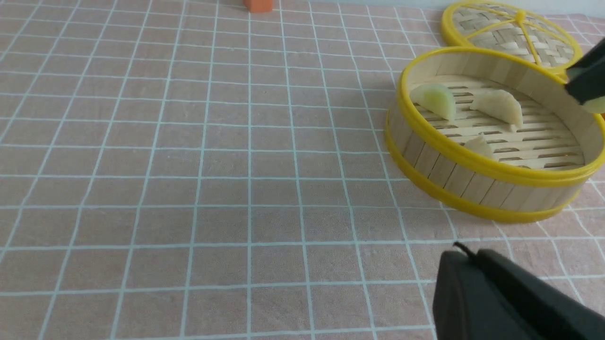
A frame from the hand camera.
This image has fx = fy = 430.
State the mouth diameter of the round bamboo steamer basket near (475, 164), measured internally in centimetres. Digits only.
21

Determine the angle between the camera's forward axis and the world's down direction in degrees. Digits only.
44

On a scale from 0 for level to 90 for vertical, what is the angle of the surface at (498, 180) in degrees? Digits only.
87

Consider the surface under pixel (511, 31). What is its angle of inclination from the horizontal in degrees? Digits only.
10

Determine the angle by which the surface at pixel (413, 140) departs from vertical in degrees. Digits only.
0

